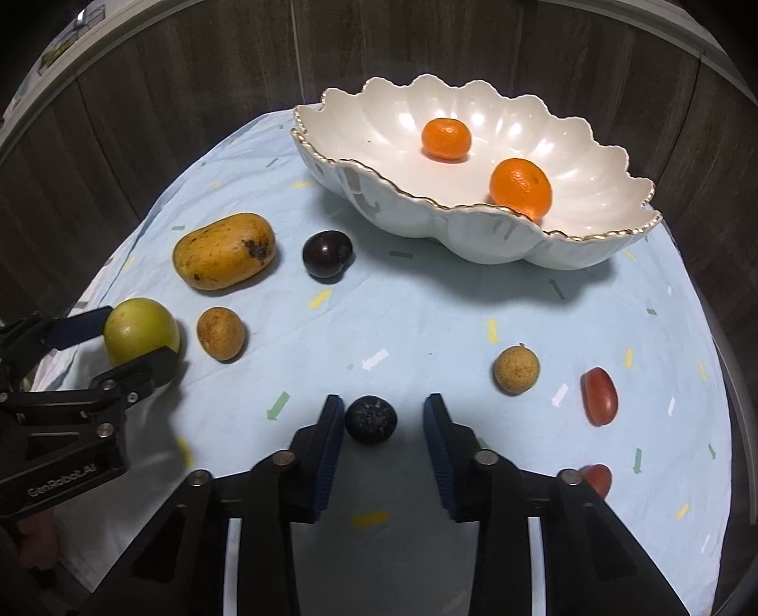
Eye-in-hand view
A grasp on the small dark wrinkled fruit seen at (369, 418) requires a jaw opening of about 21 mm.
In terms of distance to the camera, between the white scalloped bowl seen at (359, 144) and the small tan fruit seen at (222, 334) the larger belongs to the white scalloped bowl.
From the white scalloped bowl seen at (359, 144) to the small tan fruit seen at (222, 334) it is 207 mm.
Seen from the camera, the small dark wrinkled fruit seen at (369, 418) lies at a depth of 112 mm.
